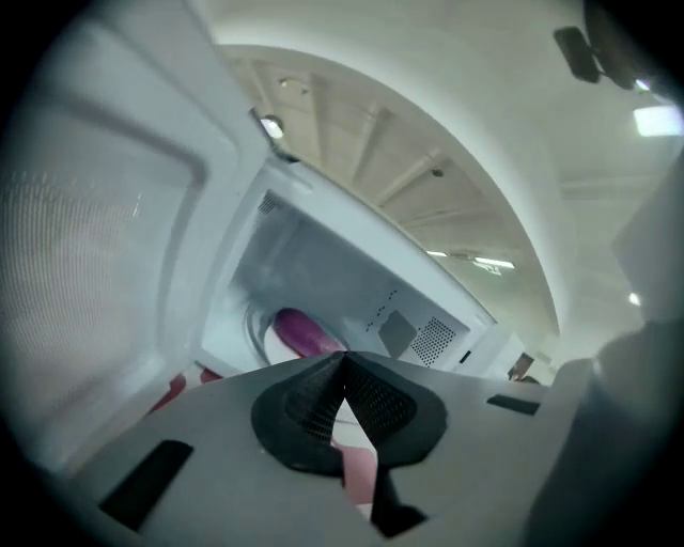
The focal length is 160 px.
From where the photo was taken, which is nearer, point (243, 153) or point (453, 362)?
point (243, 153)

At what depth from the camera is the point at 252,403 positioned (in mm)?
46

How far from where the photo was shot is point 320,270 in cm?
39.0

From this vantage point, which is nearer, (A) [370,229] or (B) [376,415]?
(B) [376,415]

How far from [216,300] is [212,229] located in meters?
0.080

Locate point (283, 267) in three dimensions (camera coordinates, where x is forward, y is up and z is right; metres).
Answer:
(0.374, 0.011, -0.142)

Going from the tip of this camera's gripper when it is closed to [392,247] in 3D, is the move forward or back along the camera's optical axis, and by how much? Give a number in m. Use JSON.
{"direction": "forward", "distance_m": 0.026}

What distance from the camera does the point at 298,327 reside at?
208 millimetres

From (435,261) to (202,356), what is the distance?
0.880 ft

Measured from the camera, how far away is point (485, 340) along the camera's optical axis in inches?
6.79

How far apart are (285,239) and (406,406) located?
34.8cm

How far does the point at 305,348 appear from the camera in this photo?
203 mm

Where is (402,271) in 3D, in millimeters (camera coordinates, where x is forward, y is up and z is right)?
(142, 0, 54)

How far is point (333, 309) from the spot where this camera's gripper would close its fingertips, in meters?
0.300

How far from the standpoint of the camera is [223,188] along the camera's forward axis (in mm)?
78

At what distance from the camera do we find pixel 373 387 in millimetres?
73

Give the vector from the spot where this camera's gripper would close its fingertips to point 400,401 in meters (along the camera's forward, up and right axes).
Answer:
(-0.056, 0.000, 0.016)

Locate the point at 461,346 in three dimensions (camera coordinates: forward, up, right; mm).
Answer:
(176, -100, 158)

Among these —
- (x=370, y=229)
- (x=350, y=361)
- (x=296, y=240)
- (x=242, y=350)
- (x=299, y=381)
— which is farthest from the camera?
(x=296, y=240)

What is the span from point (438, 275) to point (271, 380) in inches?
6.30

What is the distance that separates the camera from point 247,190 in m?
0.101

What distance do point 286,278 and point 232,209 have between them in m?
0.296

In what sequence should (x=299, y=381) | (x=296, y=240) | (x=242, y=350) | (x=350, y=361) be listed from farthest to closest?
(x=296, y=240)
(x=242, y=350)
(x=350, y=361)
(x=299, y=381)

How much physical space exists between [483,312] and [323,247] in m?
0.333

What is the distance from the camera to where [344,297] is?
0.405m

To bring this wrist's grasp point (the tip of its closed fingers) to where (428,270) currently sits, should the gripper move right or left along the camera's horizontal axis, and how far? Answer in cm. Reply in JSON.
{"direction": "right", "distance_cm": 7.4}

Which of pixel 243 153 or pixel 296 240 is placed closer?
pixel 243 153
